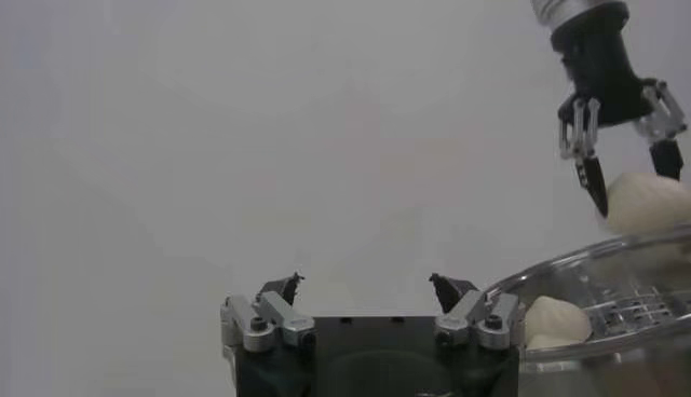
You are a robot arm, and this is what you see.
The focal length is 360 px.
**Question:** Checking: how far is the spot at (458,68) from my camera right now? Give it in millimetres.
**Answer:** 692 millimetres

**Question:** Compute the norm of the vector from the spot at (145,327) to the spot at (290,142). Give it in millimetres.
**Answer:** 415 millimetres

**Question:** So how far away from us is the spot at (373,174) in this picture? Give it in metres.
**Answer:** 0.661 metres

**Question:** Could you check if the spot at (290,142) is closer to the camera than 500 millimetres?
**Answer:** No

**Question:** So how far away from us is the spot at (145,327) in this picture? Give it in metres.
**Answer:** 0.617 metres

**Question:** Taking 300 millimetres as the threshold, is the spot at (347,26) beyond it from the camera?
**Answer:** Yes

